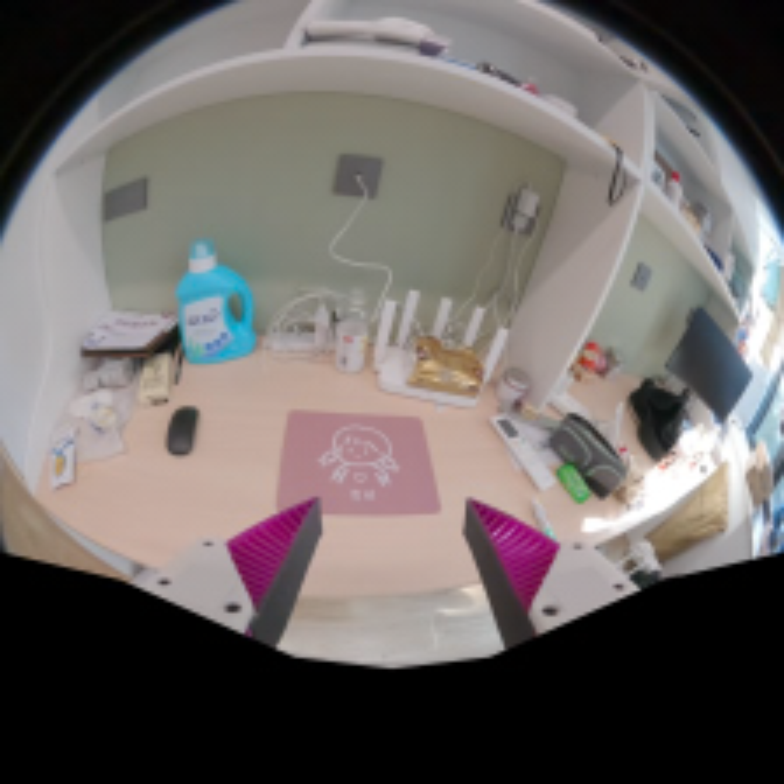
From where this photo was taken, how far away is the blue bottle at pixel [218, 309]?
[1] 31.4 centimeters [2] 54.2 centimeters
[2]

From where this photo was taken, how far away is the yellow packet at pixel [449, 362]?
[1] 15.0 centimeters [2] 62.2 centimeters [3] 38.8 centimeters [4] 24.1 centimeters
[2]

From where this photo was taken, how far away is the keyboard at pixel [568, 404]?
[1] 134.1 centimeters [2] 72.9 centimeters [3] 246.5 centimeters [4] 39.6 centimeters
[2]

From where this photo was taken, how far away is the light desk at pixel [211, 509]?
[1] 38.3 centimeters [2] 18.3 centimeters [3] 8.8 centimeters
[1]

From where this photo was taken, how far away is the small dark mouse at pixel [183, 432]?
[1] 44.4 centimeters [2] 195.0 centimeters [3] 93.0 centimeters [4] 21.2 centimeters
[1]

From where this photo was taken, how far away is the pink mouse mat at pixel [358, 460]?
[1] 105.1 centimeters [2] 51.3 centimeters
[2]

